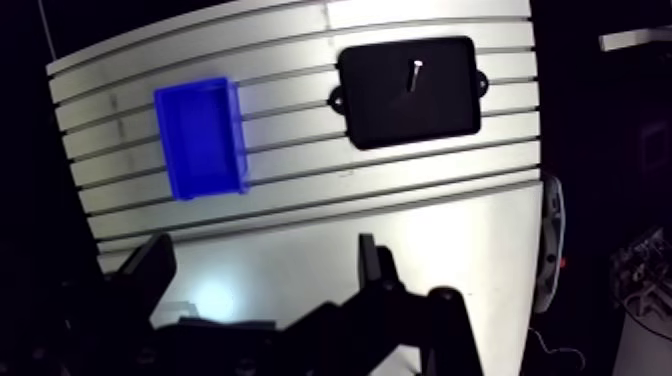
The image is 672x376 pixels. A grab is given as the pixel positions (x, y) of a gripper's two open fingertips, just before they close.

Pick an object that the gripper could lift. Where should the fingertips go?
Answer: [[159, 157], [191, 152]]

